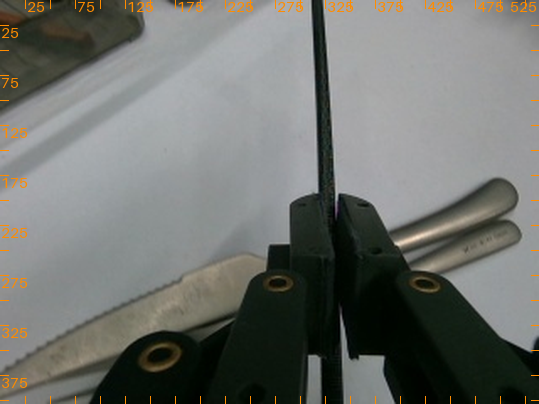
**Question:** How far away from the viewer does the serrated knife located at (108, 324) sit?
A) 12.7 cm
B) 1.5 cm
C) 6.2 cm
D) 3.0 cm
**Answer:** A) 12.7 cm

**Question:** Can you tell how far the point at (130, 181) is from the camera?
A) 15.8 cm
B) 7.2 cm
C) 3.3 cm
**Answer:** A) 15.8 cm

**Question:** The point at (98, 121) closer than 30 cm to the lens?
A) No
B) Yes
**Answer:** B) Yes

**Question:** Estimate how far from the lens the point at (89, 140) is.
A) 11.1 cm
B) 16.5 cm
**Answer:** B) 16.5 cm

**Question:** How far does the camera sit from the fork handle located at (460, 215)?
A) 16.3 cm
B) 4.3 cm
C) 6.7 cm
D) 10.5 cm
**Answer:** A) 16.3 cm

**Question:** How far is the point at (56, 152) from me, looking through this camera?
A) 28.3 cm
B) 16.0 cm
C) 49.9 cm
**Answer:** B) 16.0 cm

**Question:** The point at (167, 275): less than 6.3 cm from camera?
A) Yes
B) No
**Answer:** B) No

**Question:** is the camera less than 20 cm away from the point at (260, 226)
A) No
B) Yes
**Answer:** B) Yes

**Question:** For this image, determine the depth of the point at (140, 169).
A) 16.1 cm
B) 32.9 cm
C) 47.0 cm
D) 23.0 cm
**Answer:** A) 16.1 cm

